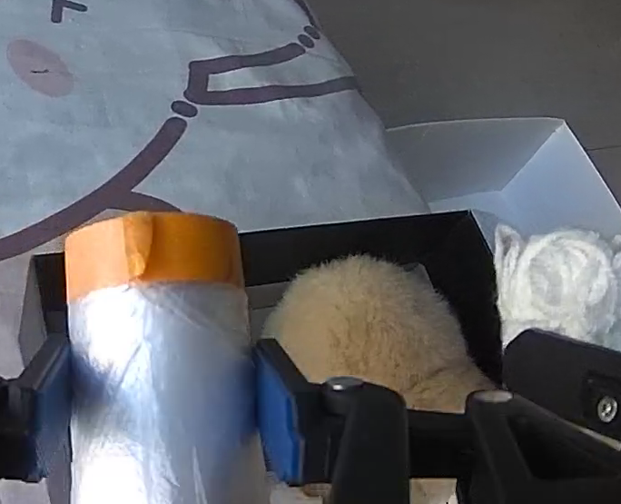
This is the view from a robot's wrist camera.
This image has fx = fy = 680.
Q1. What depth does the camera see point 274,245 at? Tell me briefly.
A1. I'd estimate 265mm.

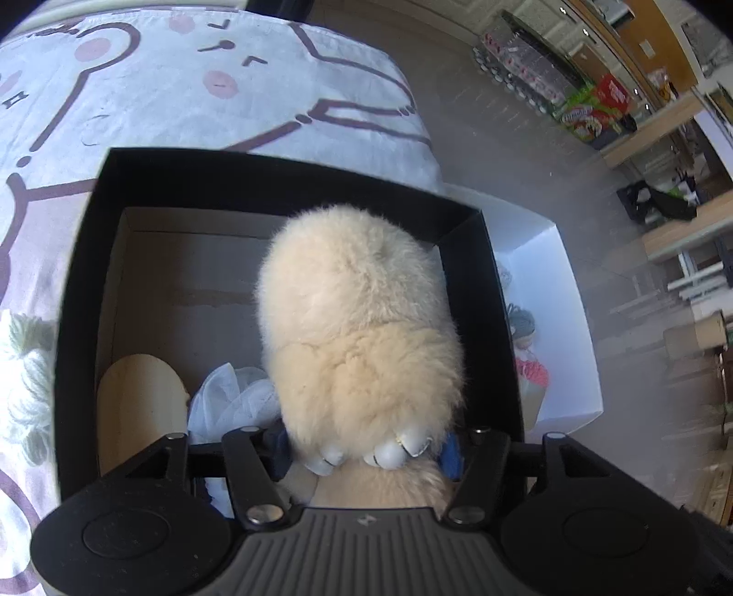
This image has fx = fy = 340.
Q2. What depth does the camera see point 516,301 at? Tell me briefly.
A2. I'd estimate 521mm.

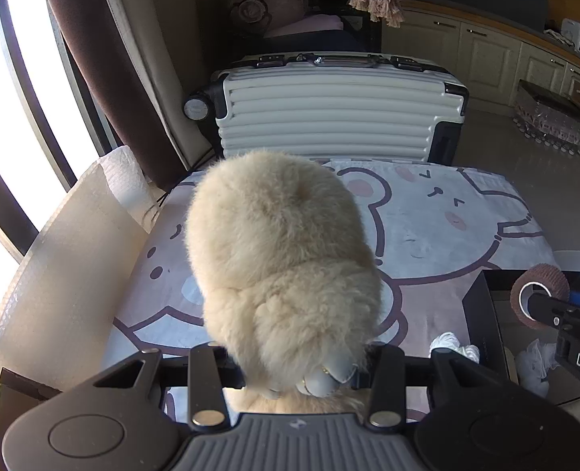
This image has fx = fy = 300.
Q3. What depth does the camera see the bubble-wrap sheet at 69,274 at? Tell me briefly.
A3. I'd estimate 352mm.

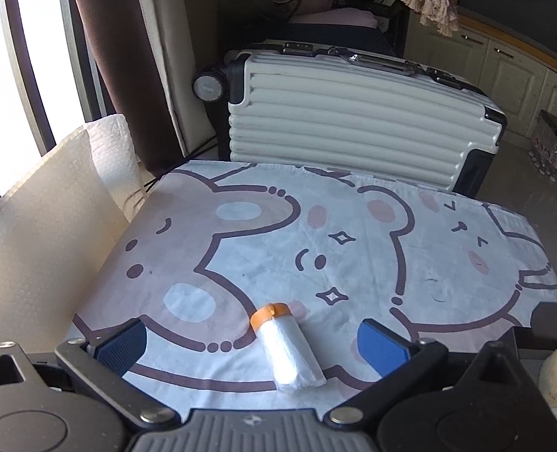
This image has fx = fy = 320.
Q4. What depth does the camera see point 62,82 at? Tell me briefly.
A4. I'd estimate 407mm.

